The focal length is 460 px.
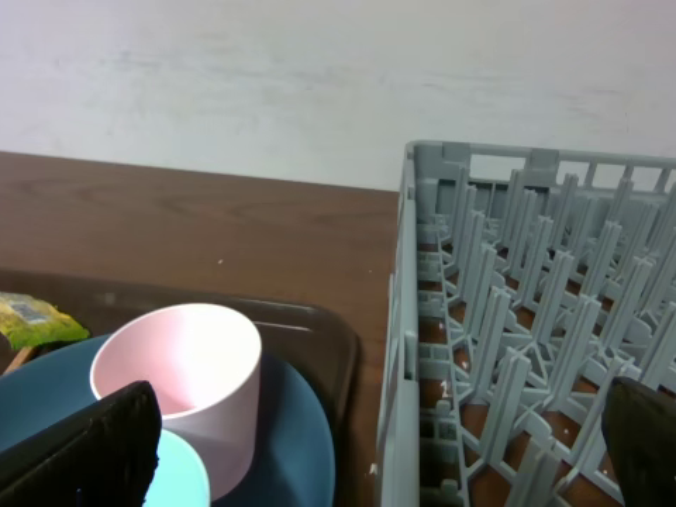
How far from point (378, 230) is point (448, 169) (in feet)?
0.336

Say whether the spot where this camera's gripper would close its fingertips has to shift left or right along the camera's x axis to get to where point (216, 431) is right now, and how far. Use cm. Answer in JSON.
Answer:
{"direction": "left", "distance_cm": 6.0}

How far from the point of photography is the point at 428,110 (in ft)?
1.790

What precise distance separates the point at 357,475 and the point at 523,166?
1.217 feet

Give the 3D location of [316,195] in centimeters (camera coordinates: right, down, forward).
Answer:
(-2.7, -7.6, 59.5)

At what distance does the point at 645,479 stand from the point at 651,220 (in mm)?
453

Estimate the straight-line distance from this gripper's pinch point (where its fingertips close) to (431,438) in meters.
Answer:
0.189

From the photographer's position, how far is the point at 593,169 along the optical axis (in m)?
0.457

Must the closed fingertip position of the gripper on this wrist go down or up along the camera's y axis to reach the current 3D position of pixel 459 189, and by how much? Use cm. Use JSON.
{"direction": "up", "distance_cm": 10.3}

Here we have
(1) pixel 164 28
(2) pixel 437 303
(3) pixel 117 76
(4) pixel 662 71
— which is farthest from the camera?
(3) pixel 117 76

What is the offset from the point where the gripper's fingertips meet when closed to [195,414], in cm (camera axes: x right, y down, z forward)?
(-6.5, 3.2, 9.7)

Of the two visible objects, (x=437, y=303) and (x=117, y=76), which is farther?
(x=117, y=76)

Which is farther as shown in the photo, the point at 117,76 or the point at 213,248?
the point at 117,76

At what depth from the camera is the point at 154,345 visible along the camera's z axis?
244 mm

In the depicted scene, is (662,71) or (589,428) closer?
(589,428)

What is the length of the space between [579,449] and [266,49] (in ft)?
1.707

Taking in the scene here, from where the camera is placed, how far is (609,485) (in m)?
0.241

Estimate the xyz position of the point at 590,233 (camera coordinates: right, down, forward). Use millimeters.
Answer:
(265, -21, 459)

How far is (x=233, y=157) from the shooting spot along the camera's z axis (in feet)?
2.080

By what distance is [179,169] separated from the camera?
661 mm

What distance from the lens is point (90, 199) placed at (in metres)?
0.576

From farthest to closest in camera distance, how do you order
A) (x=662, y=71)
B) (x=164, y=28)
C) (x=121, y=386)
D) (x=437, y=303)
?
(x=164, y=28), (x=662, y=71), (x=437, y=303), (x=121, y=386)

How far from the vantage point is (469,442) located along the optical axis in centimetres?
26.0

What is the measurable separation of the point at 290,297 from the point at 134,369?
184mm

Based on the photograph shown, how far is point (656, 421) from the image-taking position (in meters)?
0.075

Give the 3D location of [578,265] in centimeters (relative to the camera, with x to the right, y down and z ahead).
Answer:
(23.9, 1.2, 43.6)

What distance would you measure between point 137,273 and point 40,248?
0.387 ft
